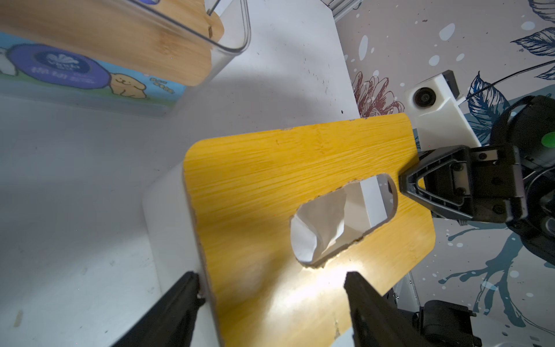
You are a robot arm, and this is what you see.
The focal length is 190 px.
Relative to pixel (x=503, y=190), pixel (x=317, y=27) is further back by 12.6 inches.
The Euclidean distance from pixel (x=420, y=226) to pixel (x=138, y=149) measures 10.2 inches.
Of pixel (x=199, y=166) and pixel (x=138, y=149), the camera is closer to pixel (x=199, y=166).
The scene depth at pixel (x=420, y=226) is 7.1 inches.
The nearer to the camera, of pixel (x=159, y=285) and pixel (x=429, y=81), is pixel (x=159, y=285).
Pixel (x=199, y=166) lies at a distance from pixel (x=429, y=81) of about 9.6 inches.
